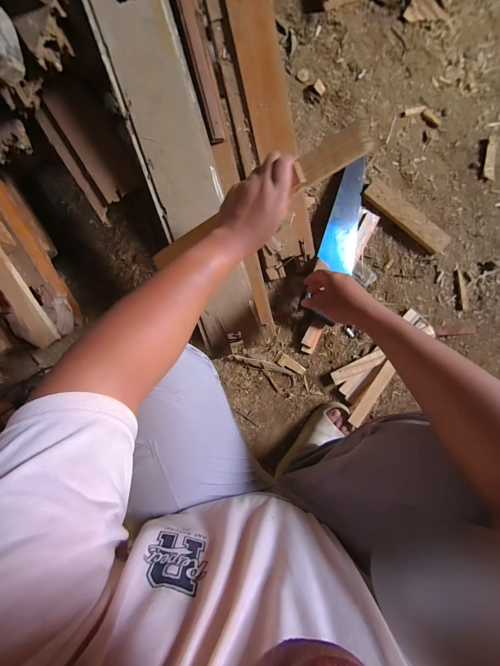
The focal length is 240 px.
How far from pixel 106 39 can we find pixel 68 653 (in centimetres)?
71.6

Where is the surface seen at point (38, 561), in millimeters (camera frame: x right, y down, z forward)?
(-127, 137, 146)

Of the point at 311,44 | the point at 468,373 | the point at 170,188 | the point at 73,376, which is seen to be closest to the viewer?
the point at 73,376

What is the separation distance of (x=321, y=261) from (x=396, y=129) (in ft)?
1.308

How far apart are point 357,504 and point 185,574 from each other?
0.266 meters

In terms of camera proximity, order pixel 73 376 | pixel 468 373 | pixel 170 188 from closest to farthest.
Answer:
1. pixel 73 376
2. pixel 468 373
3. pixel 170 188

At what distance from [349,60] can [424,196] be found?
399 millimetres

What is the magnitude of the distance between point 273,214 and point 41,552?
1.277 feet

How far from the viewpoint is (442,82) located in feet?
2.018

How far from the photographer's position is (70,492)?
169 millimetres

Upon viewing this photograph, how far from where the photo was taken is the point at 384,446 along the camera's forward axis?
362 mm

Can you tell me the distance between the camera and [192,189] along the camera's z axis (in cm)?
46.3

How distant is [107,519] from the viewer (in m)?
0.182

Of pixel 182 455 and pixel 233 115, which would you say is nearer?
pixel 182 455

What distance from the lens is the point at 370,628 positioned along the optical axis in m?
0.194

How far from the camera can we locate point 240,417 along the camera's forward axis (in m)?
0.729

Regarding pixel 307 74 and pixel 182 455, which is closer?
pixel 182 455

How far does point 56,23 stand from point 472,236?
0.965 meters

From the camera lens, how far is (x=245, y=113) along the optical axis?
54.0cm

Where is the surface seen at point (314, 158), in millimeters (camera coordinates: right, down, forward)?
(87, -236, 328)

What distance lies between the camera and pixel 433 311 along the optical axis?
0.657m

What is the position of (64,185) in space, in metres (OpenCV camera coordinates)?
(-0.510, -0.405, 0.668)
